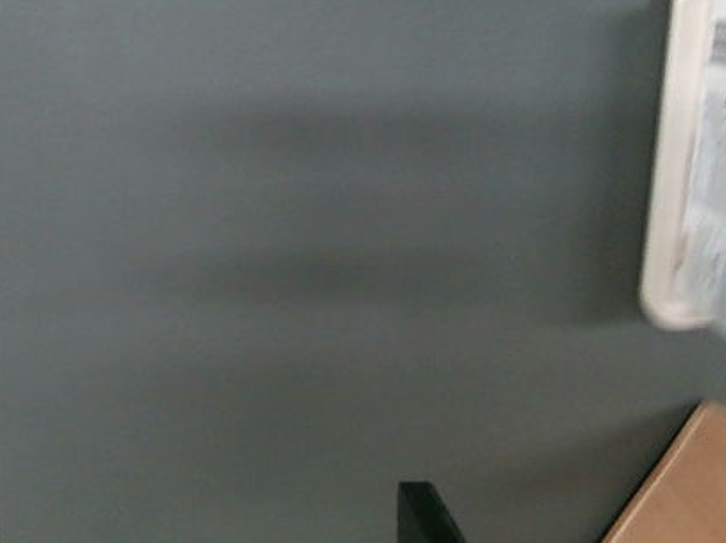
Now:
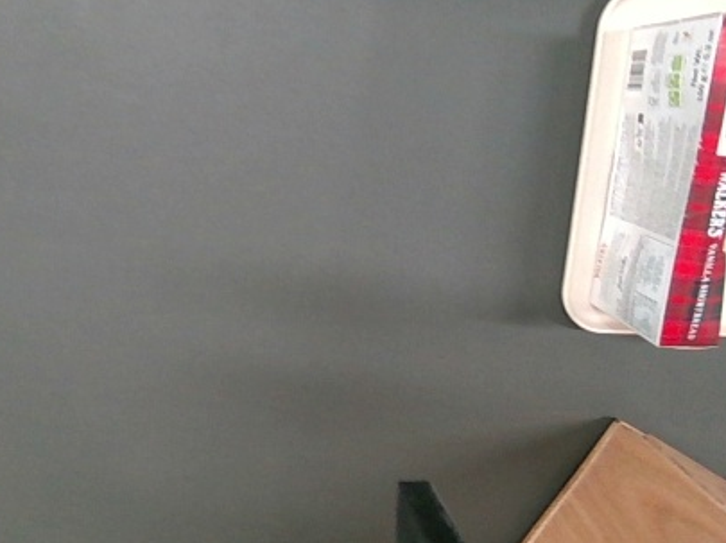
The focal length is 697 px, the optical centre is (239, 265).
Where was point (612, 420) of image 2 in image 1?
[695, 402]
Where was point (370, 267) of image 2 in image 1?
[431, 291]
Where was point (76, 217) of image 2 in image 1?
[104, 286]
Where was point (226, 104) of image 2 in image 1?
[254, 142]
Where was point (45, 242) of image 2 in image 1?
[75, 317]
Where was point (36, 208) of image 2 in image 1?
[58, 283]
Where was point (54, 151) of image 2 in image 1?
[68, 220]
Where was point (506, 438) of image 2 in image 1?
[586, 434]
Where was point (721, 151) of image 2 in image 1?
out of view
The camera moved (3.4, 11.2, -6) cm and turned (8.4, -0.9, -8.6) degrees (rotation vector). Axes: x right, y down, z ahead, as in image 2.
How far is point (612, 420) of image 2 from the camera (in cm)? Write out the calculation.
Same point in image 1: (695, 402)
Lens distortion: small
Corrected for the turn = (695, 402) rotated by (-8.4, 0.9, 8.6) degrees = (698, 587)
Parallax in y = 587 - 420 = 167 px
Pixels from centre = 587 - 265 = 322 px
Depth = (focal length * move down - pixels from centre * move ahead) / parallax = (697 * 11.2 - 322 * (-6)) / 167 = (7806.4 - (-1932)) / 167 = 9738.4 / 167 = 58.3 cm
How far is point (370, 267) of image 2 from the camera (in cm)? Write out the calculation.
Same point in image 1: (431, 291)
Lens distortion: small
Corrected for the turn = (431, 291) rotated by (-8.4, 0.9, 8.6) degrees = (433, 425)
Parallax in y = 425 - 267 = 158 px
Pixels from centre = 425 - 265 = 160 px
Depth = (focal length * move down - pixels from centre * move ahead) / parallax = (697 * 11.2 - 160 * (-6)) / 158 = (7806.4 - (-960)) / 158 = 8766.4 / 158 = 55.5 cm
